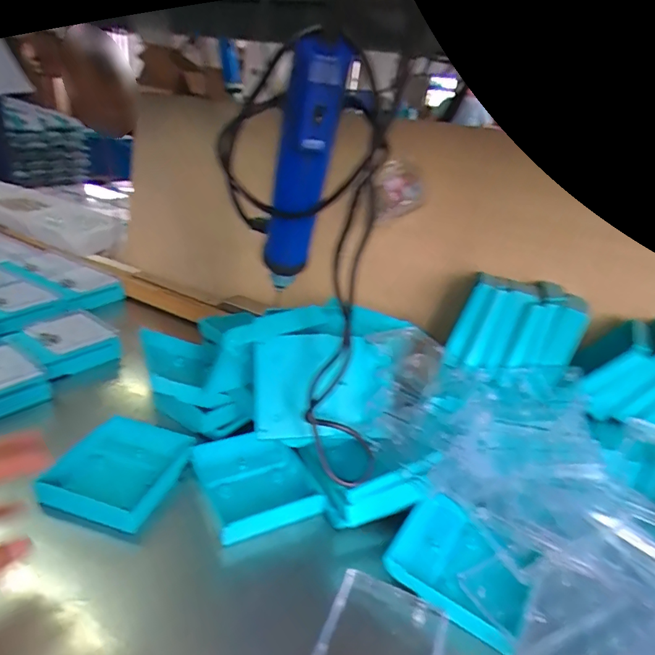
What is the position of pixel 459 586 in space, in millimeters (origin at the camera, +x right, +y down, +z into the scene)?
(113, 222, 410)

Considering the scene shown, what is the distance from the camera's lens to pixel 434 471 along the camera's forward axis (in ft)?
1.475

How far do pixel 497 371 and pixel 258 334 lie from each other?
10.18 inches

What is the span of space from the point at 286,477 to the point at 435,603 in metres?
0.190

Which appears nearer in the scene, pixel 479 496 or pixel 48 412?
pixel 479 496

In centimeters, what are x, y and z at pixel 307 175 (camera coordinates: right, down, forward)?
(-1.5, -11.1, 34.9)

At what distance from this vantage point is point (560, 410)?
44.2 cm

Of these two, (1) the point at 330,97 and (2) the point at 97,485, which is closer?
(1) the point at 330,97

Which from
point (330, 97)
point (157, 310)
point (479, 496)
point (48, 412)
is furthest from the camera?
point (157, 310)

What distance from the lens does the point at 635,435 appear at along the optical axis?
0.431 m

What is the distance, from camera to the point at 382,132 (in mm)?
323

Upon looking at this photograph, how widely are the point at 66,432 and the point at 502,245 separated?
2.011 ft

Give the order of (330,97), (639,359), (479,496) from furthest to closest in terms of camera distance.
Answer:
(639,359) → (479,496) → (330,97)

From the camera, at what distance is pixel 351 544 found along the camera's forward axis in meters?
0.464

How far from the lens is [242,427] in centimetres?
55.8

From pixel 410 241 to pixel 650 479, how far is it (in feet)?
1.223

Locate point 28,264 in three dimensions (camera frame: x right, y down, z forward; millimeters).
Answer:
(-536, -113, 855)

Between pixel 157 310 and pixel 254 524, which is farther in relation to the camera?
pixel 157 310

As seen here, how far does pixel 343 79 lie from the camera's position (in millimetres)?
300

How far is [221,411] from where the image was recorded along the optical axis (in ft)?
1.769

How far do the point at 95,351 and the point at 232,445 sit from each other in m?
0.260

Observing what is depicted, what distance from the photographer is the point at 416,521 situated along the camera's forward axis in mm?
444

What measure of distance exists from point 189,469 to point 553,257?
1.701 feet
